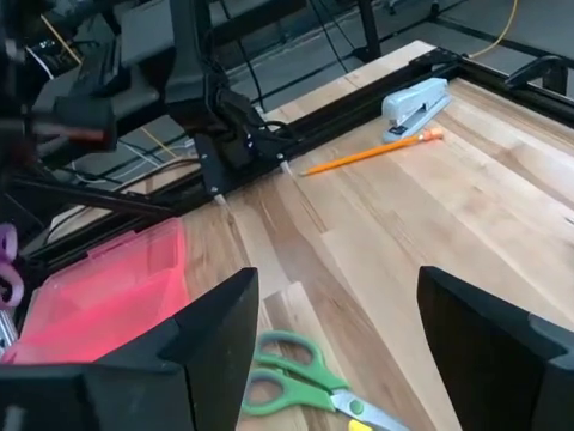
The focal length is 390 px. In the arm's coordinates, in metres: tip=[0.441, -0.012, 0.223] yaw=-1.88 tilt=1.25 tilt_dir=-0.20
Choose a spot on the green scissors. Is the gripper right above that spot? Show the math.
Green scissors: pixel (324, 394)
Going straight down, the gripper lands: below the picture
Error right in the picture ≈ -0.072 m
Error up in the picture ≈ 0.078 m
Picture right, in the arm's axes = (cos(yaw), sin(yaw)) = (cos(-1.88), sin(-1.88)) = (-0.304, -0.953)
Picture up, in the arm's axes = (-sin(yaw), cos(yaw)) = (0.953, -0.304)
Move = error right * picture right + error up * picture up = -0.072 * (-0.304, -0.953) + 0.078 * (0.953, -0.304) = (0.096, 0.045) m
New position = tip + move = (0.441, -0.012) + (0.096, 0.045) = (0.537, 0.033) m
Distance to move = sqrt(0.096^2 + 0.045^2) = 0.106 m
Lined up (within 0.02 m)? 0.106 >= 0.02, so no
